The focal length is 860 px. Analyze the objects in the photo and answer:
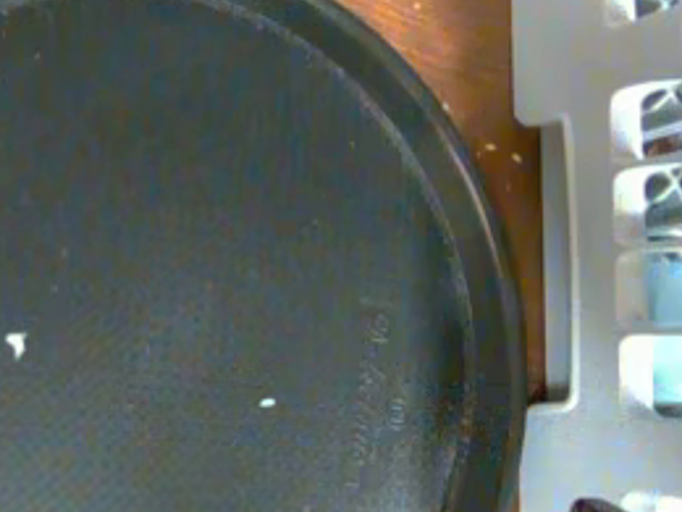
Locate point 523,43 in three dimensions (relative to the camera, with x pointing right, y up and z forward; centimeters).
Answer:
(9.8, 11.8, 50.5)

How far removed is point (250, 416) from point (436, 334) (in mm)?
112

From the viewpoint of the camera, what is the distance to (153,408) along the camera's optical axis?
355 millimetres

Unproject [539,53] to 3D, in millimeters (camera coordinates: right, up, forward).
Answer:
(104, 110, 494)

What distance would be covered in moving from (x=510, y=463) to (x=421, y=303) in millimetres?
89

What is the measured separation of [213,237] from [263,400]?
3.01 inches

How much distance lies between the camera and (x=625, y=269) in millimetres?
439

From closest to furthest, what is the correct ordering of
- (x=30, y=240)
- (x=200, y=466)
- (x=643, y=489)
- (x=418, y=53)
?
(x=30, y=240), (x=200, y=466), (x=643, y=489), (x=418, y=53)

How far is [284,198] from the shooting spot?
0.41 metres

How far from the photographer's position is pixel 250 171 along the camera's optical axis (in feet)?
1.30

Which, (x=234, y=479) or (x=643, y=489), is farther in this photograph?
(x=643, y=489)

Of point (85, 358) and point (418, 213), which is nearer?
point (85, 358)

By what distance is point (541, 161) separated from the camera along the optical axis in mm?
507

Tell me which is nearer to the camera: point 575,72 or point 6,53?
point 6,53

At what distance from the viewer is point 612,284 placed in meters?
0.44

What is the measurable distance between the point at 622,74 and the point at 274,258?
0.20 meters

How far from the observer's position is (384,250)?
434 mm

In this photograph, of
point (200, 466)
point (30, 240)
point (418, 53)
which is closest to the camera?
point (30, 240)

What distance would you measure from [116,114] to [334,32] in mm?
117

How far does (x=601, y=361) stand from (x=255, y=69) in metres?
0.21

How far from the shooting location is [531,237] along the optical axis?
0.49 metres

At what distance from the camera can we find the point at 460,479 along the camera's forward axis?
0.44 metres

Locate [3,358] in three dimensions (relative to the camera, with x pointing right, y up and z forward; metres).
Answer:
(-0.133, -0.041, 0.322)
